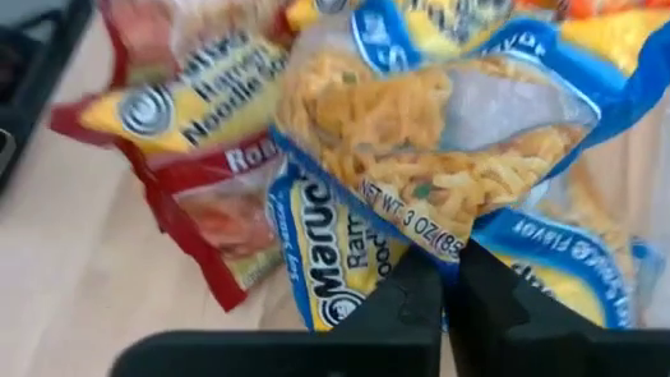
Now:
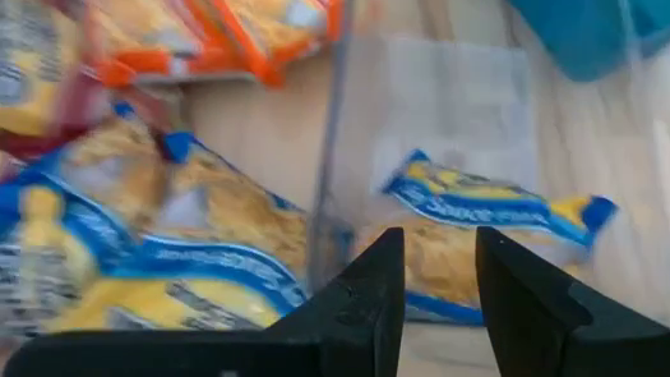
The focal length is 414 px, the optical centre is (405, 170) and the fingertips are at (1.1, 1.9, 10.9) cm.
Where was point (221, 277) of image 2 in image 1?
[569, 271]
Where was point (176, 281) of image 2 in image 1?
[524, 264]
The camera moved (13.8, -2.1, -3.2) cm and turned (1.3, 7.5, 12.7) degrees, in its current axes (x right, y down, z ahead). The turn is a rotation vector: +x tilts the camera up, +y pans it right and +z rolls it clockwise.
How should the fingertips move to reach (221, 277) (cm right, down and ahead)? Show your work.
Match in image 1: (569, 271)
Lens distortion: small
Corrected for the turn = (569, 271) rotated by (-1.3, -7.5, -12.7) degrees = (528, 245)
Parallax in x = 528 - 221 = 307 px
Pixels from centre = 528 - 405 = 123 px
Depth = (focal length * move right - pixels from centre * move ahead) / parallax = (414 * 13.8 - 123 * (-3.2)) / 307 = (5713.2 - (-393.6)) / 307 = 6106.8 / 307 = 19.9 cm
Right of the camera = (x - centre x) * depth / focal length = (221 - 405) * 19.9 / 414 = -8.8 cm
Down from the camera = (y - centre y) * depth / focal length = (277 - 170) * 19.9 / 414 = 5.1 cm
From the fingertips = (right, down, depth) - fingertips = (-8.8, 5.1, 19.9) - (1.1, 1.9, 10.9) = (-9.9, 3.2, 9.0) cm
Between the fingers? no
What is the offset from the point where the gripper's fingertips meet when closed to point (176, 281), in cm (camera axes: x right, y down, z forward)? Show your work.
Match in image 1: (524, 264)
Lens distortion: small
Corrected for the turn = (524, 264) rotated by (-1.3, -7.5, -12.7) degrees = (486, 249)
Parallax in x = 486 - 176 = 310 px
Pixels from centre = 486 - 405 = 81 px
Depth = (focal length * move right - pixels from centre * move ahead) / parallax = (414 * 13.8 - 81 * (-3.2)) / 310 = (5713.2 - (-259.2)) / 310 = 5972.4 / 310 = 19.3 cm
Right of the camera = (x - centre x) * depth / focal length = (176 - 405) * 19.3 / 414 = -10.7 cm
Down from the camera = (y - centre y) * depth / focal length = (281 - 170) * 19.3 / 414 = 5.2 cm
From the fingertips = (right, down, depth) - fingertips = (-10.7, 5.2, 19.3) - (1.1, 1.9, 10.9) = (-11.8, 3.3, 8.4) cm
Between the fingers? no
